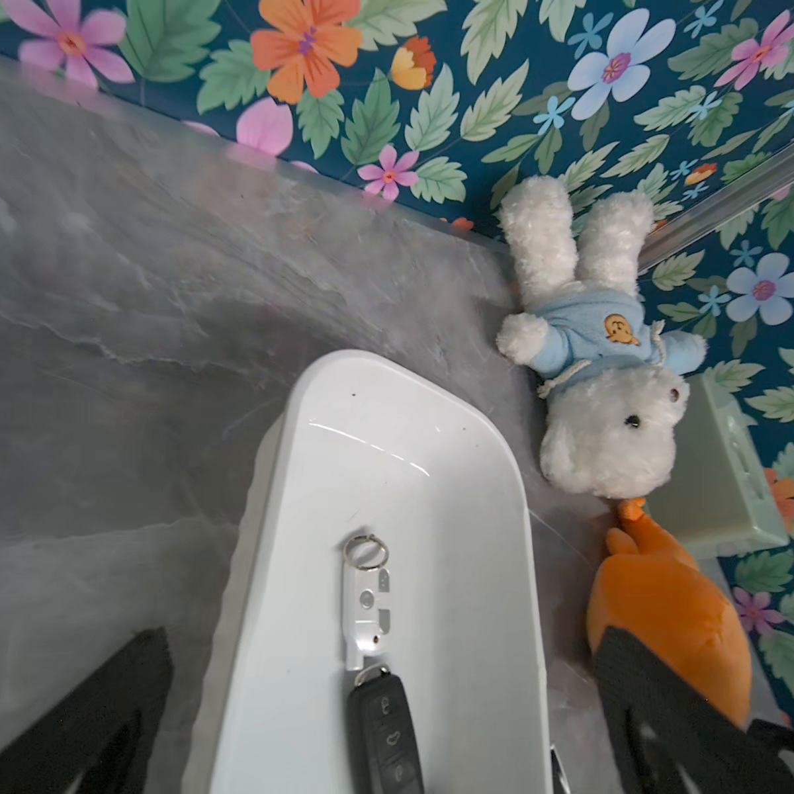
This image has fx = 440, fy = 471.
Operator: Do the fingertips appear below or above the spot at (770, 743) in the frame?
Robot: above
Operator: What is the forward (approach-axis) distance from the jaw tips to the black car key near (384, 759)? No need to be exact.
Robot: 5cm
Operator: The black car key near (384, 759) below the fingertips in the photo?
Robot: yes
